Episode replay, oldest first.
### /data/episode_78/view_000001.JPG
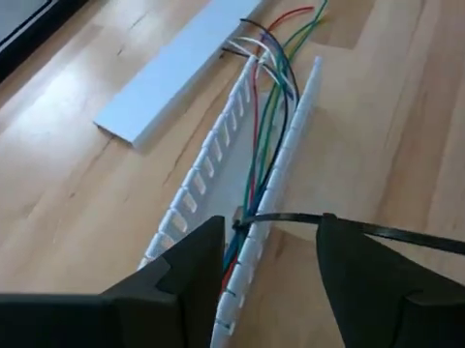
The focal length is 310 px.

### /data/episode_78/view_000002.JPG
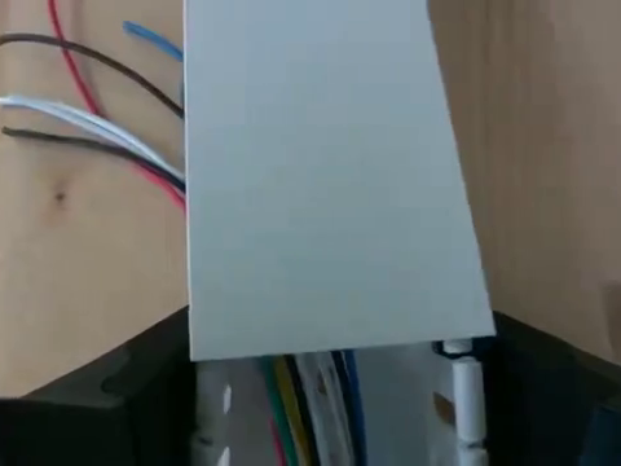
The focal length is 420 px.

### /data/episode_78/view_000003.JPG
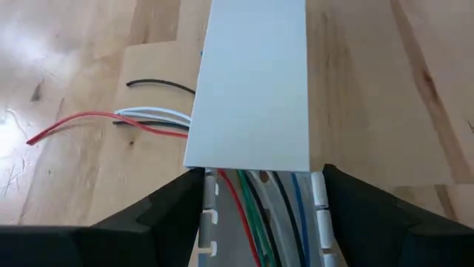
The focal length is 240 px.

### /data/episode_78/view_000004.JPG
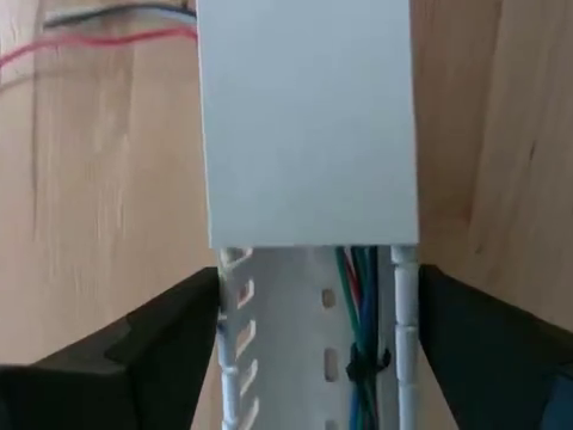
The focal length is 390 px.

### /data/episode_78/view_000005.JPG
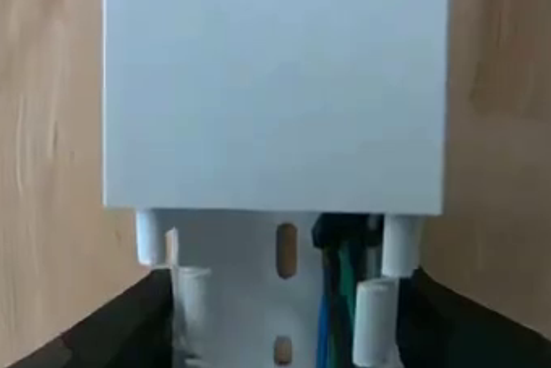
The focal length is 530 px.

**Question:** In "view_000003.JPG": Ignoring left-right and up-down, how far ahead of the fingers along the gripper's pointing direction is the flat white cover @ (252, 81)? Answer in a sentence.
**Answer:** The remaining forward travel before the fingers are even with the flat white cover @ (252, 81) is 12 millimeters.

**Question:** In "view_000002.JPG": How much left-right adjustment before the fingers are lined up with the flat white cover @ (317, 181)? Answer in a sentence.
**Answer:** To line the gripper up with the flat white cover @ (317, 181), it needs to move 5 millimeters left.

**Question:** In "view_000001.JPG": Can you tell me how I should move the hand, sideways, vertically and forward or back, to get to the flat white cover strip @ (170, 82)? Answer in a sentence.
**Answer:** Reaching the flat white cover strip @ (170, 82) means the fingers travel 76 millimeters left, 38 millimeters up and 206 millimeters forward.

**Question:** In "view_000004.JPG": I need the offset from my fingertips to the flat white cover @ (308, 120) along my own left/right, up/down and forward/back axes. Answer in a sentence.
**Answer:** Seen from the gripper's frame, the fingertips reach the flat white cover @ (308, 120) by moving 3 millimeters left, 47 millimeters up and 9 millimeters back.

